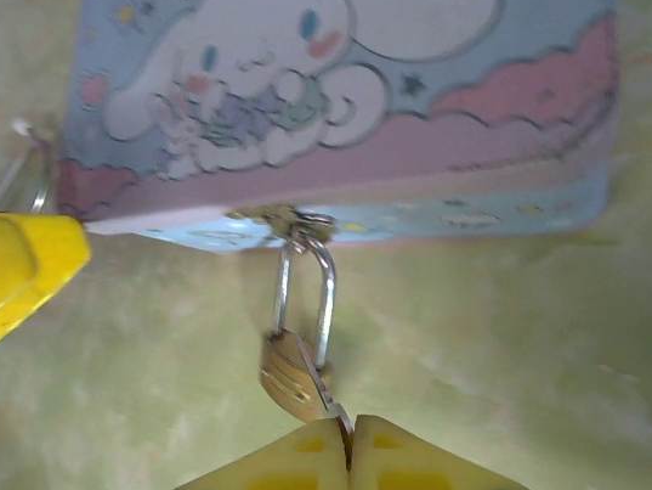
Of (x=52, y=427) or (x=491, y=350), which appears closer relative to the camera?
(x=491, y=350)

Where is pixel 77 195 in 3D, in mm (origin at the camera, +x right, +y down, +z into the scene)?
(-85, -17, 163)

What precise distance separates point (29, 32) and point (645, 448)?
1.498 feet

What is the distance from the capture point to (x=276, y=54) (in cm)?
12.6

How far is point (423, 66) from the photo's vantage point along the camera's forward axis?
0.102 m

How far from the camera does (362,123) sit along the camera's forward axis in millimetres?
108

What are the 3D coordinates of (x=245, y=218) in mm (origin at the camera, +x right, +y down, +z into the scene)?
(-23, -8, 136)

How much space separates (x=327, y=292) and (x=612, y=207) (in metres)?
0.102

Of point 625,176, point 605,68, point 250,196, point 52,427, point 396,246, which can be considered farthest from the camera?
point 52,427

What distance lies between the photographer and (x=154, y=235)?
165mm

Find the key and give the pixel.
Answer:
(335,412)

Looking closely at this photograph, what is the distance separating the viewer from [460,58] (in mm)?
98

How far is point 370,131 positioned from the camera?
10.7 centimetres

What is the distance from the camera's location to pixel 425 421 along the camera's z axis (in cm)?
16.2

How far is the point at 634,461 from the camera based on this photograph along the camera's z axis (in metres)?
0.129

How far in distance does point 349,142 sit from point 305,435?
0.063 meters

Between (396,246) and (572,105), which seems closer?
(572,105)

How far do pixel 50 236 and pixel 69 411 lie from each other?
0.184 meters

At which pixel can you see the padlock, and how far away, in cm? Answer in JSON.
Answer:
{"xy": [294, 373], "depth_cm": 17.1}
